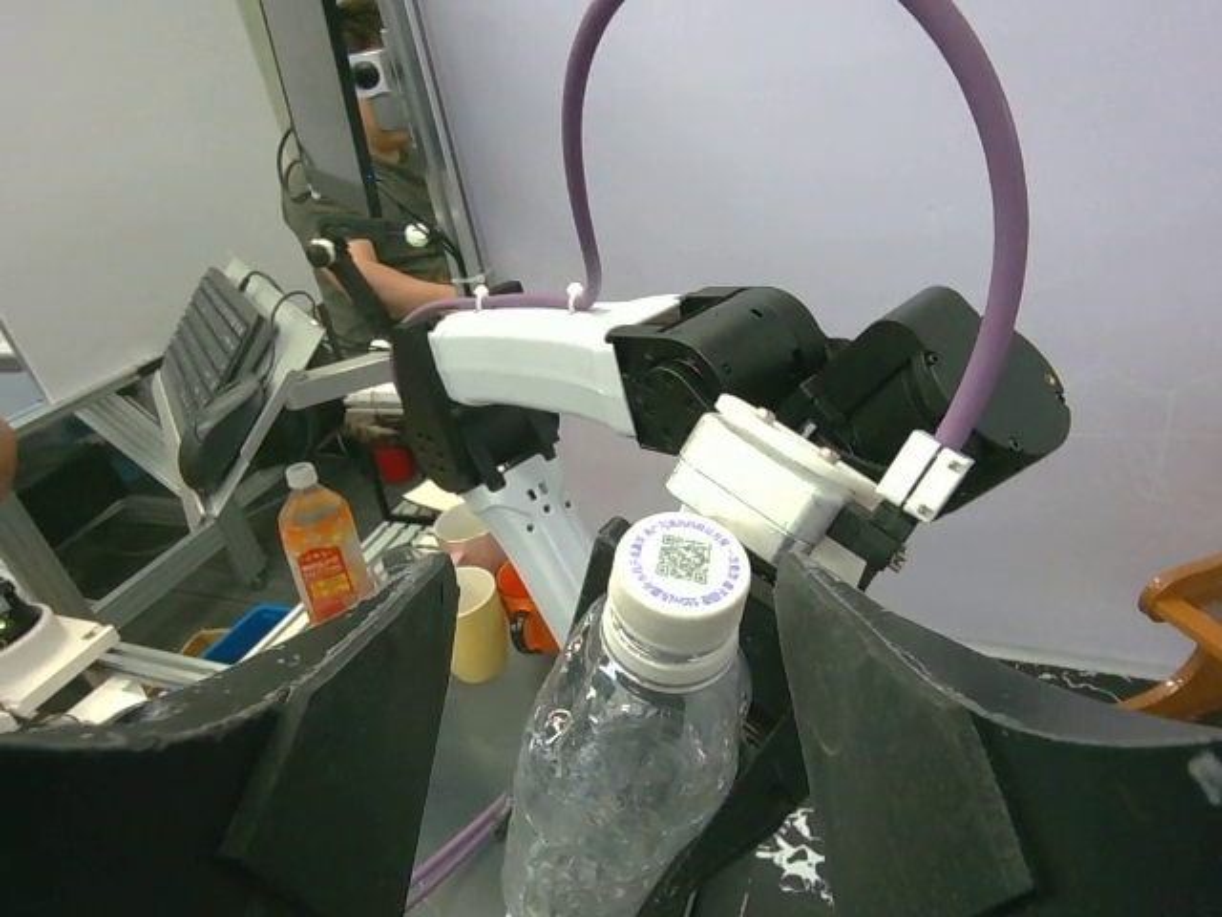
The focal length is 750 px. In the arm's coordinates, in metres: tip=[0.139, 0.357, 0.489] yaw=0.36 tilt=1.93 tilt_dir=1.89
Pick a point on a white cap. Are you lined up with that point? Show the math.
White cap: pixel (686, 560)
Where the gripper would land if it went straight down: (624, 658)
Gap right in the picture ≈ 0.015 m
Gap up in the picture ≈ 0.008 m
Picture right, in the arm's axes = (cos(yaw), sin(yaw)) = (cos(0.36), sin(0.36)) = (0.936, 0.352)
Picture up, in the arm's axes = (-sin(yaw), cos(yaw)) = (-0.352, 0.936)
Move = gap right × picture right + gap up × picture up = 0.015 × (0.936, 0.352) + 0.008 × (-0.352, 0.936) = (0.011, 0.013) m
Target = tip + move = (0.139, 0.357) + (0.011, 0.013) = (0.150, 0.370) m
Distance to move = √(0.011² + 0.013²) = 0.017 m
Lined up (within 0.02 m)? 0.017 < 0.02, so yes
